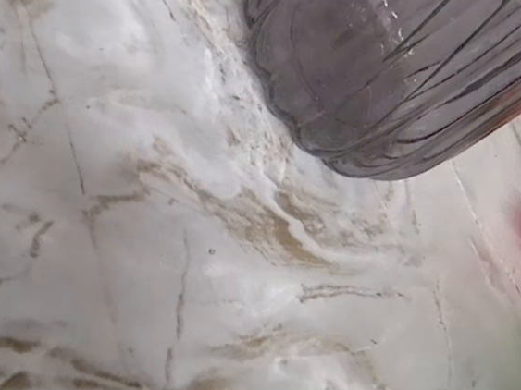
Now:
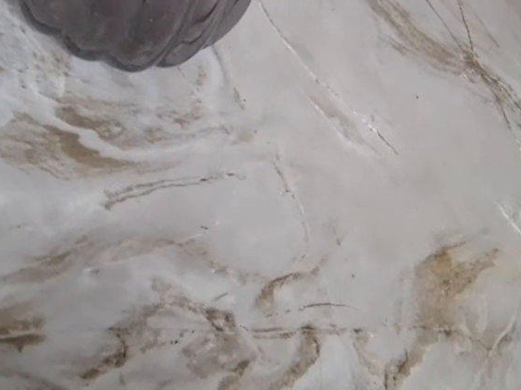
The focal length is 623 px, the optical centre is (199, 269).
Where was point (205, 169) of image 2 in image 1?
[381, 285]
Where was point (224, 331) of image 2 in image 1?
out of view
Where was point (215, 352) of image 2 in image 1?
out of view
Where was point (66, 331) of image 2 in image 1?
out of view
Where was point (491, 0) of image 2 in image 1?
out of view
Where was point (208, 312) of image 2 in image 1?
out of view
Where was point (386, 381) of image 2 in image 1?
out of view
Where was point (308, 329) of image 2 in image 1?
out of view
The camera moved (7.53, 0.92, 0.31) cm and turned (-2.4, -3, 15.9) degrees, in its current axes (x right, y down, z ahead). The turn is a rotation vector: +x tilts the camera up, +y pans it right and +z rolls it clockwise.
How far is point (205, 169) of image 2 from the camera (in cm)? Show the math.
Match in image 1: (381, 285)
Lens distortion: small, but non-square pixels can throw off triangulation
Estimated depth ≈ 22.6 cm
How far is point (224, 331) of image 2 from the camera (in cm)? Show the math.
Match in image 1: out of view, so can't triangulate
Estimated depth ≈ 20.9 cm
